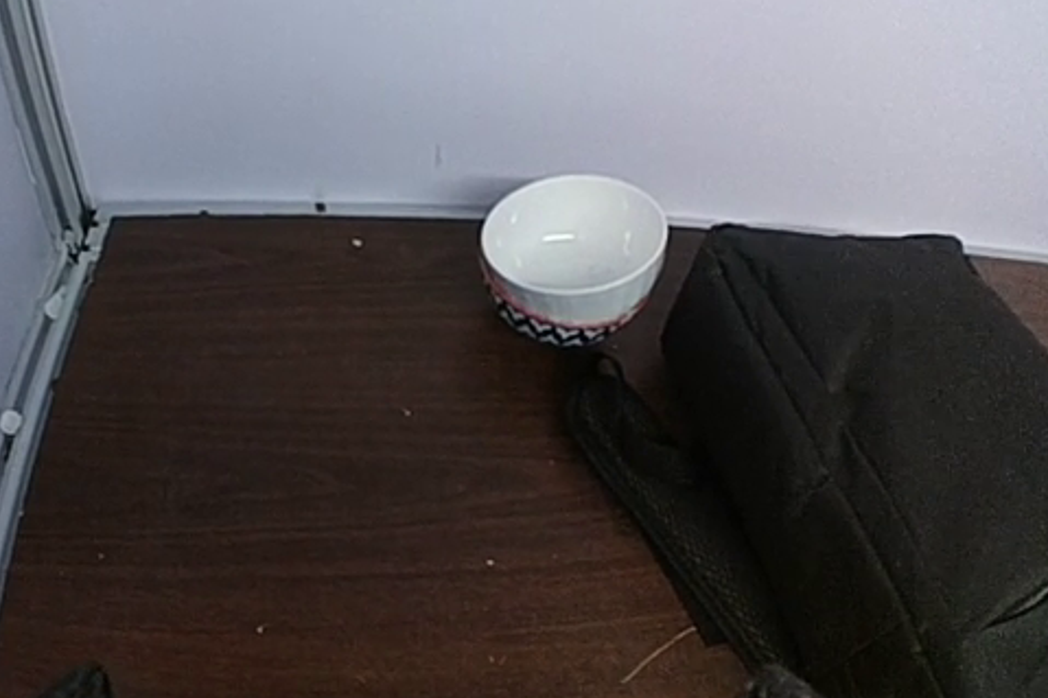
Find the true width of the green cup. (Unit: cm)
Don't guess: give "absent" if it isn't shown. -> absent
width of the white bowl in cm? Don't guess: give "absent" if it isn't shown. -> 11.3 cm
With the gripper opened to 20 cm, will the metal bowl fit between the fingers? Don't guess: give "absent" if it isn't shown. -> absent
